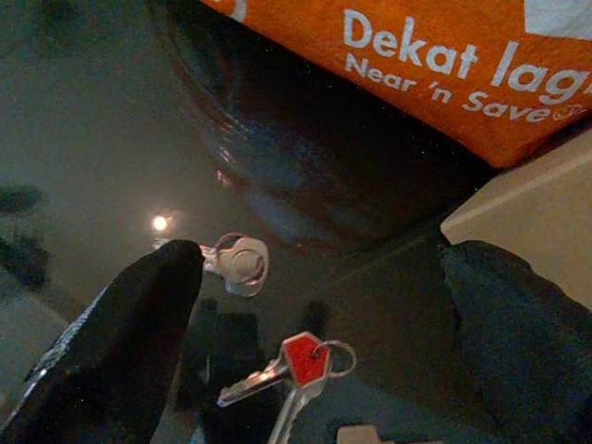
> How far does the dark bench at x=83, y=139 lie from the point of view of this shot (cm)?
17.8 centimeters
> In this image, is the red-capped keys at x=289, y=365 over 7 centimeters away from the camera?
yes
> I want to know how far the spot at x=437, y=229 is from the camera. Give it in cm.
20.3 centimeters
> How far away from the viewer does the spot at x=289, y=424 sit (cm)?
15.7 centimeters
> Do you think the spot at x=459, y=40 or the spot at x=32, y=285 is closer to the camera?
the spot at x=459, y=40
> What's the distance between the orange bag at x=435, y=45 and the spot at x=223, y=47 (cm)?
11.4 centimeters
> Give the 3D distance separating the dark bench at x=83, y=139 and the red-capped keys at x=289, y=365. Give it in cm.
14.1 centimeters
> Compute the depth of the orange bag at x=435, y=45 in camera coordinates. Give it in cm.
14.1 centimeters
